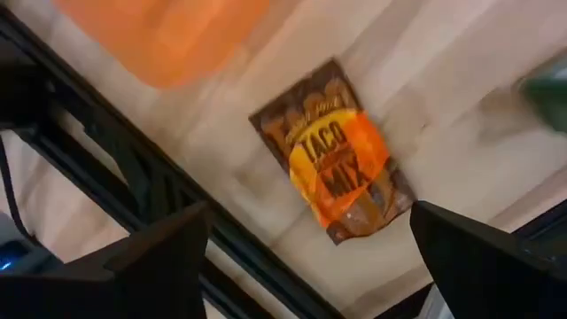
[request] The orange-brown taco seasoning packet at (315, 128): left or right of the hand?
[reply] Right.
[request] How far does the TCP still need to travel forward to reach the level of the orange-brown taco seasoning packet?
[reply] Around 11.7cm.
